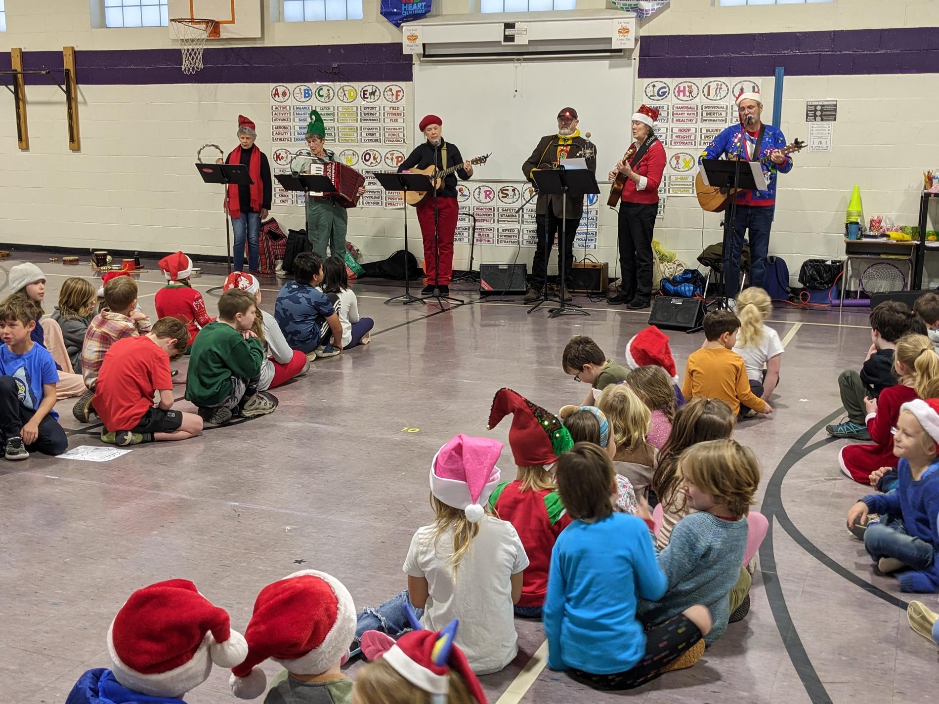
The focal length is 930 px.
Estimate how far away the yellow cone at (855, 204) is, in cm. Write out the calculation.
Endpoints: (855, 185), (854, 222)
Physical size ≈ 39.0 cm
Size in the image = √((855 − 854)² + (222 − 185)²) = 37 px
Depth = focal length × physical size / size in the image = 930 × 39.0 / 37 = 980.3 cm
